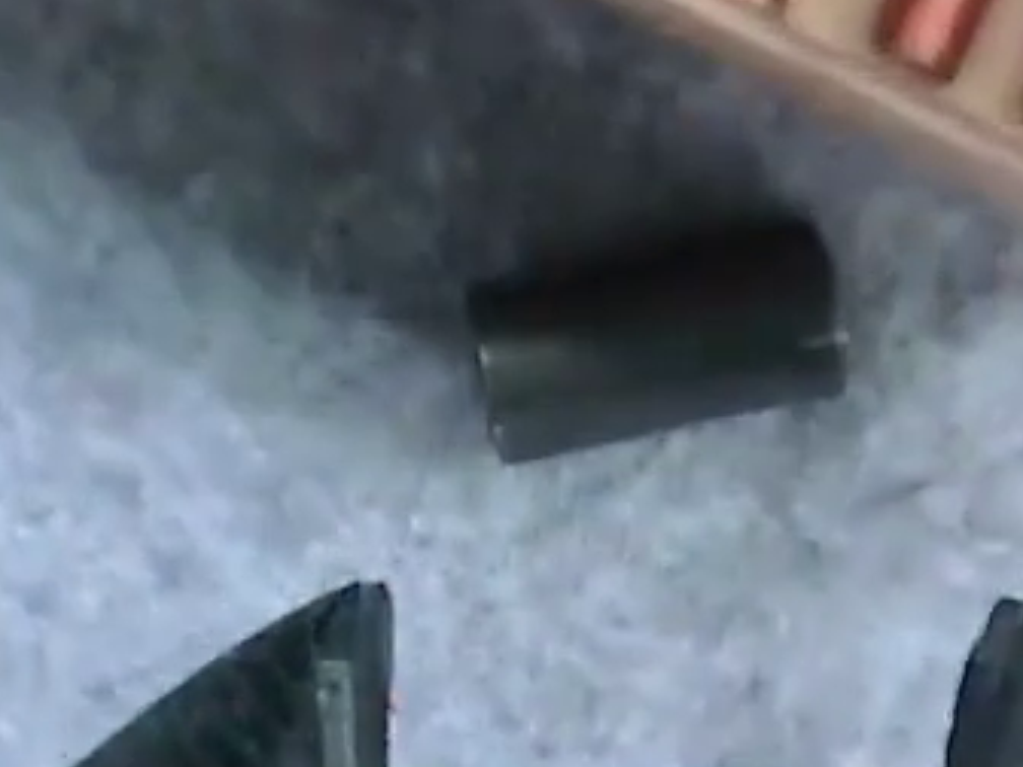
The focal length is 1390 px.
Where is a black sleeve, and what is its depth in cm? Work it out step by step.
Pixel: (653, 339)
Opposite edges: (477, 369), (835, 292)
Size in pixels = sqrt((835 - 477)**2 + (369 - 292)**2) = 366 px
Real size ~ 3.4 cm
Distance from the camera = focal length * real size / size in pixels = 1390 * 3.4 / 366 = 12.9 cm
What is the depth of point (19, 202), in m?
0.143
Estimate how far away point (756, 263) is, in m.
0.132
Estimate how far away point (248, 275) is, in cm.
14.3
